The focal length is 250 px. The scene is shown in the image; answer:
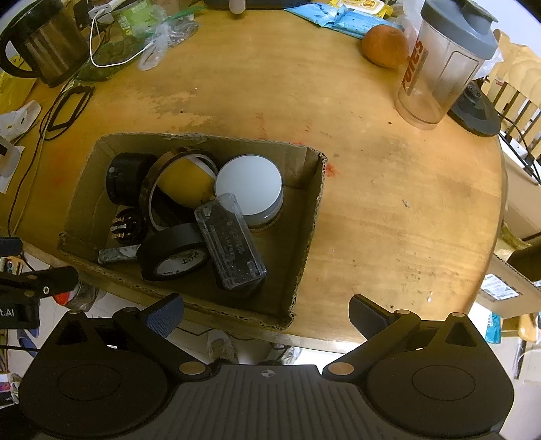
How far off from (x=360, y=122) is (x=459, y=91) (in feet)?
0.467

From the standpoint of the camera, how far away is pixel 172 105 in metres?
0.315

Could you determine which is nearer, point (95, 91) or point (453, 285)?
point (453, 285)

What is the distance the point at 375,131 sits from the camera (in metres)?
0.282

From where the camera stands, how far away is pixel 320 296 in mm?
234

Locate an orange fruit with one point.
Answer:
(385, 42)

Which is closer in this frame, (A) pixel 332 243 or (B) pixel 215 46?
(A) pixel 332 243

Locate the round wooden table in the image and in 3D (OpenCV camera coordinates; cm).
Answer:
(389, 190), at (13.8, -5.1, 26.0)

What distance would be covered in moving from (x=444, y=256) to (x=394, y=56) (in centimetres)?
30.4

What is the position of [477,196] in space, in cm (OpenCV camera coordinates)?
(28.3, -5.1, 25.1)

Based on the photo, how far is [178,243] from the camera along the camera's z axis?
18.1 centimetres

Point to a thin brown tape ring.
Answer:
[148, 185]

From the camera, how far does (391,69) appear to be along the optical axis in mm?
318

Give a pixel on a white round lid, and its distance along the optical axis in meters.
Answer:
(249,184), 0.195 meters

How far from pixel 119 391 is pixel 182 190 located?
183 millimetres

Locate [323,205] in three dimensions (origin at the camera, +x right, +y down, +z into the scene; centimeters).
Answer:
(5.9, -3.1, 25.9)

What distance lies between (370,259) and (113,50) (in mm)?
568

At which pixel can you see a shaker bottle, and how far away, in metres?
(440, 64), 0.178 metres

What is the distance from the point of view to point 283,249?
24.5 cm

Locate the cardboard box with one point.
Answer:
(306, 217)

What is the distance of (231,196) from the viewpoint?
185mm

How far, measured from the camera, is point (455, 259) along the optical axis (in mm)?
232
